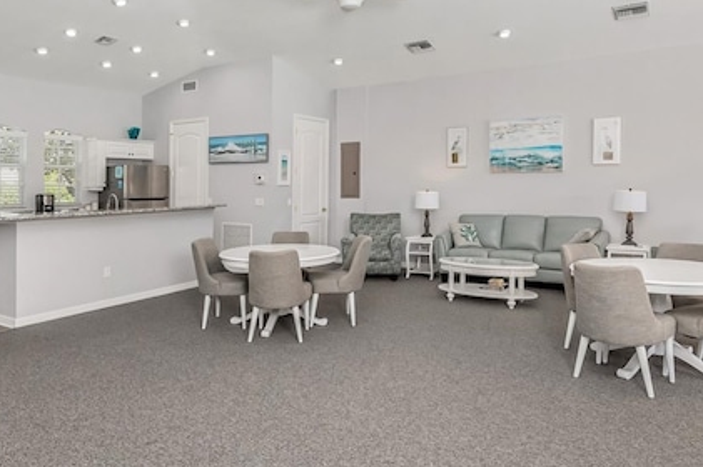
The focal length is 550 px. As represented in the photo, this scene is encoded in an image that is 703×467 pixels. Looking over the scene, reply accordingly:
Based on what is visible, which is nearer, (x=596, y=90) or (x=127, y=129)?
(x=596, y=90)

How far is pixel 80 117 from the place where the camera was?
800 cm

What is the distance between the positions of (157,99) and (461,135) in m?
4.80

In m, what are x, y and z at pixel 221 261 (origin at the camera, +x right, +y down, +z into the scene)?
(-1.25, 0.26, 5.23)

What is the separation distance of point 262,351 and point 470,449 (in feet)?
6.68

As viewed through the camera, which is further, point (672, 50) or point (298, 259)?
point (672, 50)

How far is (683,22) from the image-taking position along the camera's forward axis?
19.8 feet

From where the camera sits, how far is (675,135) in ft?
22.2

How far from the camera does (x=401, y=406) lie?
3367mm

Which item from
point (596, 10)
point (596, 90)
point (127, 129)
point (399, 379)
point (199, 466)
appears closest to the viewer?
point (199, 466)

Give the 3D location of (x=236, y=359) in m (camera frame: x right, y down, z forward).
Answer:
(-0.88, 0.95, 4.18)

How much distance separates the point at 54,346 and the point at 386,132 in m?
5.65

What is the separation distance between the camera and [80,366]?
13.0 feet

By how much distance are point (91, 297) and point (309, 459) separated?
13.0 ft

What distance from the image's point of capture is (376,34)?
22.0 feet

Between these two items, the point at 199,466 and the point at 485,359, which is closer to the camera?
the point at 199,466

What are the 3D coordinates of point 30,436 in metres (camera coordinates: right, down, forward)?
(-1.67, 1.05, 2.86)

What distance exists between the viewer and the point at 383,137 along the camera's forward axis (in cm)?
857

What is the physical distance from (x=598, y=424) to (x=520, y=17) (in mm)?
4564

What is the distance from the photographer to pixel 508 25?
6.30 metres

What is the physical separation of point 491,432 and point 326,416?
2.96 feet

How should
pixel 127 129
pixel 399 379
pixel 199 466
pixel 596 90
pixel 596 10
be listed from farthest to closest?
pixel 127 129, pixel 596 90, pixel 596 10, pixel 399 379, pixel 199 466

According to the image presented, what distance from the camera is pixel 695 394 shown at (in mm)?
3602
